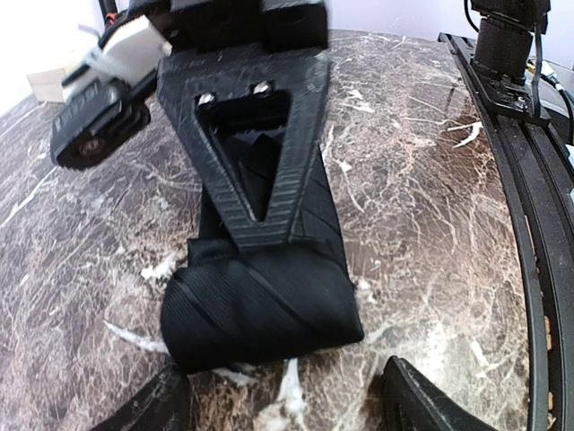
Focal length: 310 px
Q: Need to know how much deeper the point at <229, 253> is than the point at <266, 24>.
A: 0.021 metres
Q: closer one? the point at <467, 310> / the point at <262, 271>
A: The point at <262, 271>
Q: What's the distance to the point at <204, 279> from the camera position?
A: 0.086 metres
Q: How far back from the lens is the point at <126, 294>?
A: 0.128 metres
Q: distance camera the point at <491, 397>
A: 0.082 metres
